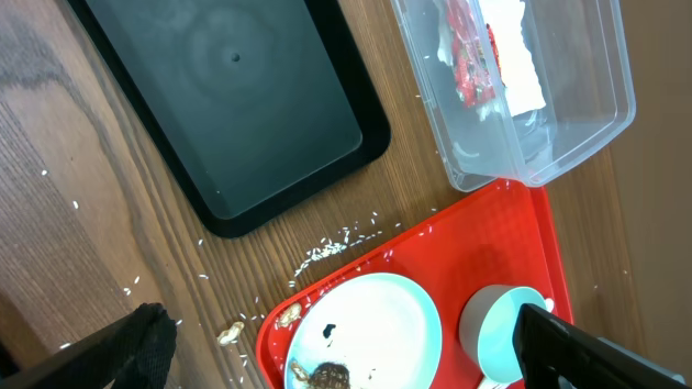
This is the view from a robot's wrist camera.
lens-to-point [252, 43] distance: 31.8 centimeters
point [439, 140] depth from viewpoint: 40.9 centimeters
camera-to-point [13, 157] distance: 25.7 centimeters
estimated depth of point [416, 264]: 41.0 centimeters
